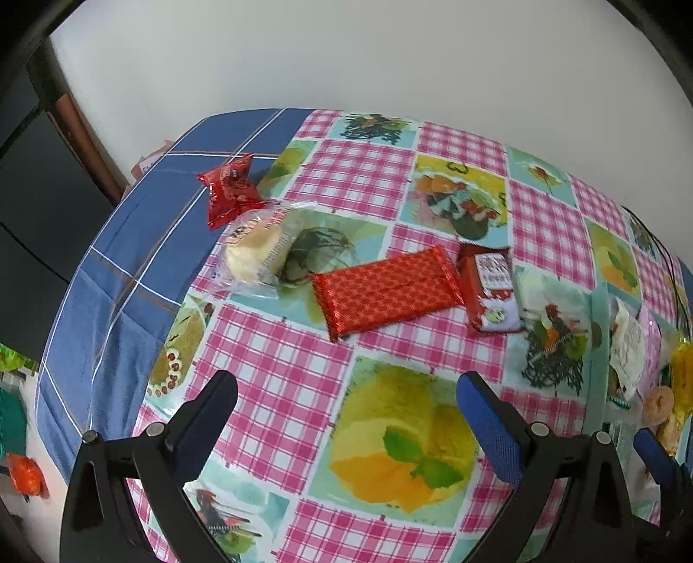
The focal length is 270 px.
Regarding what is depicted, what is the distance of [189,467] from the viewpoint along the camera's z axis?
6.0 cm

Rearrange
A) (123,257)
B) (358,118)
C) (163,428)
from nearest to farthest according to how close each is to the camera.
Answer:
(163,428) → (123,257) → (358,118)

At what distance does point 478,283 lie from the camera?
0.616ft

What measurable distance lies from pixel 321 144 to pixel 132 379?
1.161ft

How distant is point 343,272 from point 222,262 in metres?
0.101

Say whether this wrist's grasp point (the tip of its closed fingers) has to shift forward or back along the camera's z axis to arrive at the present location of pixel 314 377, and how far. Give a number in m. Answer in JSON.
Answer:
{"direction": "forward", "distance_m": 0.060}

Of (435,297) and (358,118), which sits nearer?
(435,297)

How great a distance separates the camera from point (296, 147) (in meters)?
0.313

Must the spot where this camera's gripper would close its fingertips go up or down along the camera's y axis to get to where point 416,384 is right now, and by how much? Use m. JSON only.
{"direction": "down", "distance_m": 0.029}

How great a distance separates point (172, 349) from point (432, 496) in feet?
0.819

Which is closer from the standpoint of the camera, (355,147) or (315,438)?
(315,438)

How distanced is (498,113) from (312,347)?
0.399 m

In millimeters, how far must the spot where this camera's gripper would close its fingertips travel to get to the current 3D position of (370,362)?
67

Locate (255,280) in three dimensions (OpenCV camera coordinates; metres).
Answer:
(-0.068, -0.013, 0.195)

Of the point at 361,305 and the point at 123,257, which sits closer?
the point at 361,305

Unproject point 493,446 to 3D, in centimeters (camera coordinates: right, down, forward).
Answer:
(5.1, 5.1, 7.1)

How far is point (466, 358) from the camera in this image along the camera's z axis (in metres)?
0.189

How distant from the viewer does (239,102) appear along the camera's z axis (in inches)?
15.95

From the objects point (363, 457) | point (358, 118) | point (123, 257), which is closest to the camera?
point (363, 457)

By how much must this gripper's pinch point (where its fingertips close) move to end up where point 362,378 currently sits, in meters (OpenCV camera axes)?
(0.013, 0.025, 0.058)

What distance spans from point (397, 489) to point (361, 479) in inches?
1.09

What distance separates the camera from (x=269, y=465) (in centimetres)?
16.3

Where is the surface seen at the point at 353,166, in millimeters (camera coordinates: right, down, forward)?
(9, -152, 283)

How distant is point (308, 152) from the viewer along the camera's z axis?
0.304m

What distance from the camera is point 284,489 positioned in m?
0.154

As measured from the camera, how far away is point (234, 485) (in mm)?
154

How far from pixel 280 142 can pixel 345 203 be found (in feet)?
0.555
